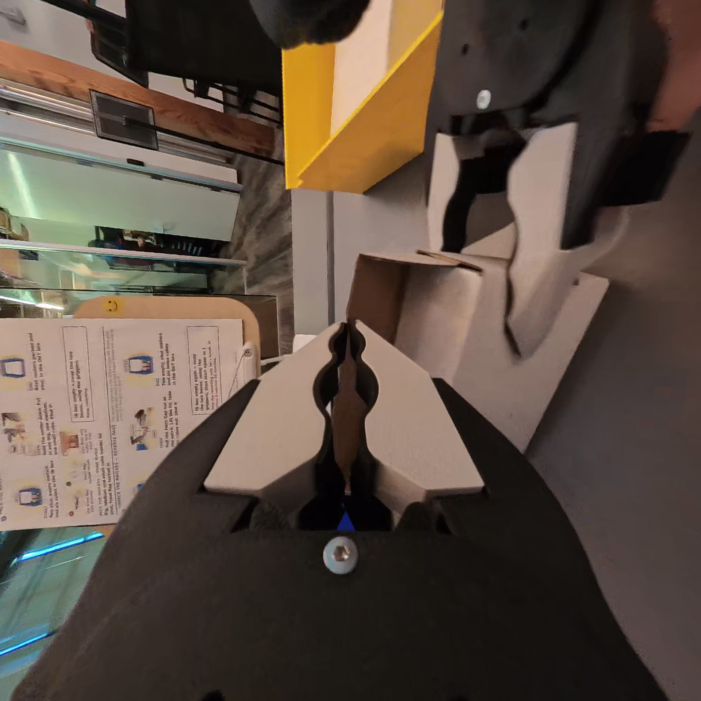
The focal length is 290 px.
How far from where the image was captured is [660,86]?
8.4cm

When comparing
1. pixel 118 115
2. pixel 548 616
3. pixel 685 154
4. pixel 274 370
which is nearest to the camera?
pixel 548 616

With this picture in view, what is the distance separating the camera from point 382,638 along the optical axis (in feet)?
0.136

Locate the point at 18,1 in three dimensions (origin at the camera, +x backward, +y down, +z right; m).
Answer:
(-3.046, -3.617, -3.443)

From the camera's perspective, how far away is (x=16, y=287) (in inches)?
136.87

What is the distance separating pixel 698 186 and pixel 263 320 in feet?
9.366

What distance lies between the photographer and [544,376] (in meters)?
0.180

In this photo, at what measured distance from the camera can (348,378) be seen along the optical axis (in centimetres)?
16.9

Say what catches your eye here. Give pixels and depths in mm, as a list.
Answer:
- box (493, 379): 158 mm
- yellow bin (360, 152): 288 mm
- instruction sheet (114, 417): 395 mm

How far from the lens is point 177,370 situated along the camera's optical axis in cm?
40.7

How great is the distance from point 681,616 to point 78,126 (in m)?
5.123

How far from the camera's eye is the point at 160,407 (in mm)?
406

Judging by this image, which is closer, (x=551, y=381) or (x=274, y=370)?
(x=274, y=370)

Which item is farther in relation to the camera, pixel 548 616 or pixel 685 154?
pixel 685 154

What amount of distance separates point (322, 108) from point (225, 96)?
4339 millimetres

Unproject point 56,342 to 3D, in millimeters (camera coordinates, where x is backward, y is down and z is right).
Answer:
(-377, -10, -378)

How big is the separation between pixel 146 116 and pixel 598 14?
2.664 metres

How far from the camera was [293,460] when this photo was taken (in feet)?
0.229
